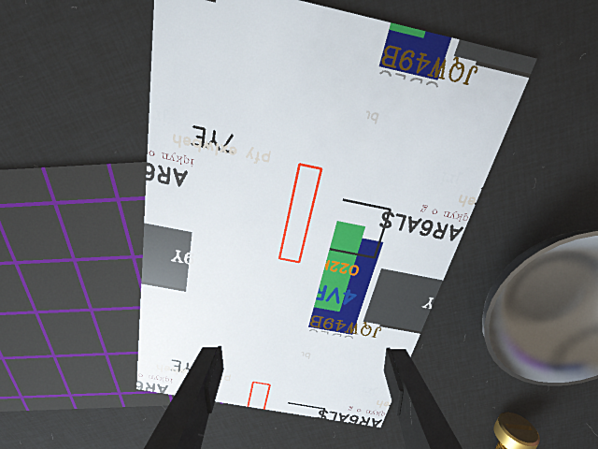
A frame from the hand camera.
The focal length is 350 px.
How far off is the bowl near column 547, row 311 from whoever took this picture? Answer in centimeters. 25.6 cm
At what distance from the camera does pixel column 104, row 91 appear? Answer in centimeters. 20.4 cm
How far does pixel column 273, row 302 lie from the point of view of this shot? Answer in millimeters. 256 mm
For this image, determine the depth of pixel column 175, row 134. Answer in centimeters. 21.1 cm
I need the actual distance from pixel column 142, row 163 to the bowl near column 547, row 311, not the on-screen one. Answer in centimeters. 30.0 cm
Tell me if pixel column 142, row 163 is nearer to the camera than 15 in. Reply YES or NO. YES
